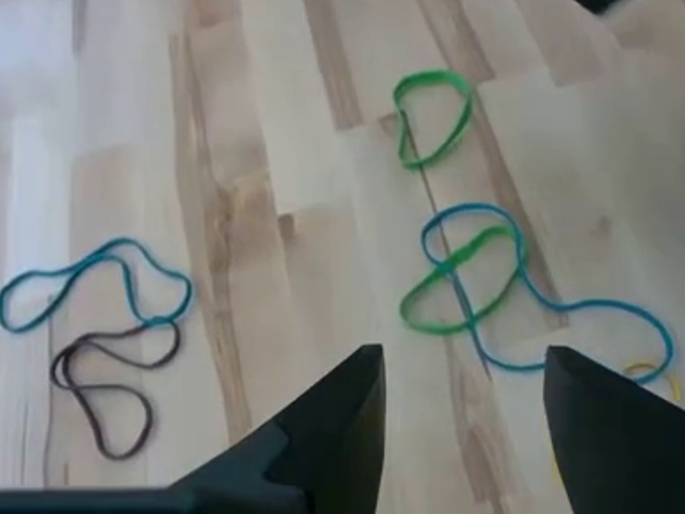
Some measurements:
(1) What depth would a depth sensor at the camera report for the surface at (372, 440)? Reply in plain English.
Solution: The surface at (372, 440) sits about 8.6 cm away.
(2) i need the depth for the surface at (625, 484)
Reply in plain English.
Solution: 6.9 cm, roughly.
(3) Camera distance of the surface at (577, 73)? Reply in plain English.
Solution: Roughly 31.9 cm from the viewpoint.
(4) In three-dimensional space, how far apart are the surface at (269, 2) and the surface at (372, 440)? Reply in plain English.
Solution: Estimated: 39.4 cm.
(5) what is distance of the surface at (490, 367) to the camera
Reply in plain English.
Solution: Roughly 26.5 cm from the viewpoint.
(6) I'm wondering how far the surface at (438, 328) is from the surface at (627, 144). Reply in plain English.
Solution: ~14.1 cm
